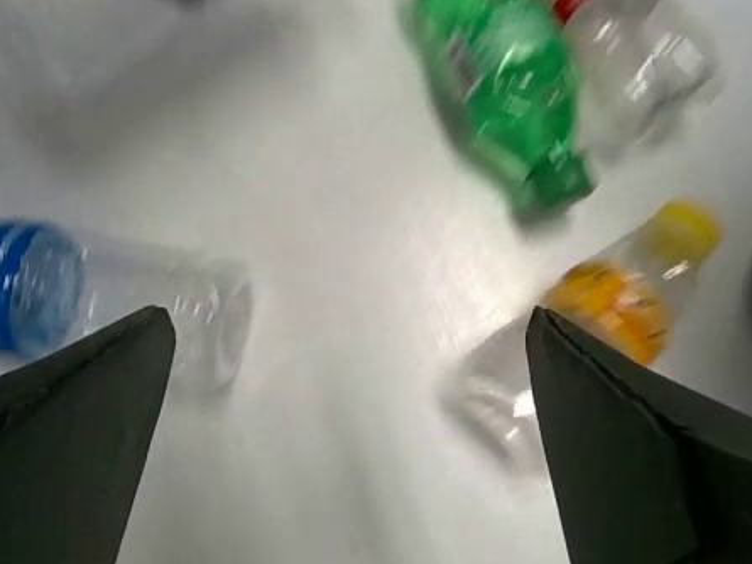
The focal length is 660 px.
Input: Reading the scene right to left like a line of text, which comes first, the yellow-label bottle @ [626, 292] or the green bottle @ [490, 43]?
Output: the yellow-label bottle
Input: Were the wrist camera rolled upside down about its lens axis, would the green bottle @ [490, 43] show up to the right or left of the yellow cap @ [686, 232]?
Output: right
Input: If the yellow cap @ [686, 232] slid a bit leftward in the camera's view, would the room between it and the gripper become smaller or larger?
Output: smaller
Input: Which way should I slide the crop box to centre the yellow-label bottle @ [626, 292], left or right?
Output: right
